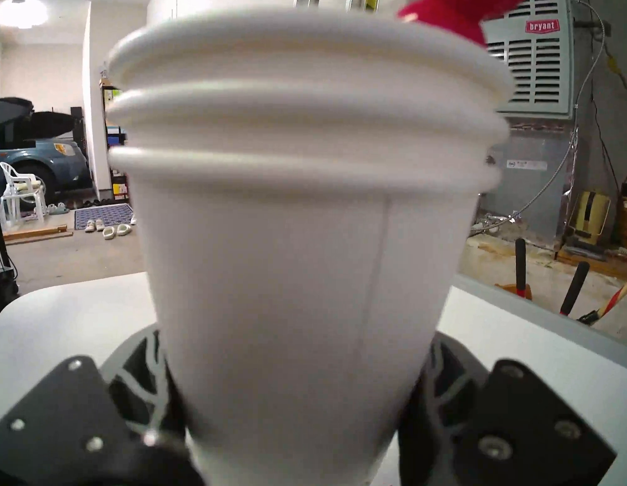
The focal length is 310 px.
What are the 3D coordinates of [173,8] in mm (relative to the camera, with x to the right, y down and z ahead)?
(-1699, -2894, 3205)

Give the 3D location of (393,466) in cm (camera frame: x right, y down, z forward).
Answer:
(4.2, 11.3, 14.5)

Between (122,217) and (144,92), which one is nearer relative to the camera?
(144,92)

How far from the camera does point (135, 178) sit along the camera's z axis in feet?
0.162

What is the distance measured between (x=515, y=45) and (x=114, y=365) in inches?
51.38

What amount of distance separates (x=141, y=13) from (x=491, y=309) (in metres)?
6.165

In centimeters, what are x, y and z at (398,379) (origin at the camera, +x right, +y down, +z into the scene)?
(1.9, 3.0, 6.7)

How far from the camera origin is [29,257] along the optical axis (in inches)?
93.85

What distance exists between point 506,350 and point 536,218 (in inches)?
45.14

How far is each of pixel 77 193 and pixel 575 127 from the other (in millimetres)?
6611

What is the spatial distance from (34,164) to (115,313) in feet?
19.173

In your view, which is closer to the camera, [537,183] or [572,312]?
[572,312]

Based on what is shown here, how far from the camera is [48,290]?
278mm

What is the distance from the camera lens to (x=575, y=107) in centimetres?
83.7

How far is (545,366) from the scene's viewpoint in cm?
20.9

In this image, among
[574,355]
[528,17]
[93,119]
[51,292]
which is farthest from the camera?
[93,119]

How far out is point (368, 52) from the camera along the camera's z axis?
0.040 m

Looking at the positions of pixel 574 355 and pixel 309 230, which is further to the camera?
pixel 574 355

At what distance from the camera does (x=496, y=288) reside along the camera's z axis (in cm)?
31.3

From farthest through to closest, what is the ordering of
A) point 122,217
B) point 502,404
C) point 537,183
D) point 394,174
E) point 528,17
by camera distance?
1. point 122,217
2. point 537,183
3. point 528,17
4. point 502,404
5. point 394,174

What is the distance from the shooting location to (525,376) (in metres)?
0.072

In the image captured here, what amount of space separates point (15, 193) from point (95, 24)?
9.632 ft

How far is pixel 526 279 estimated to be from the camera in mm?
996
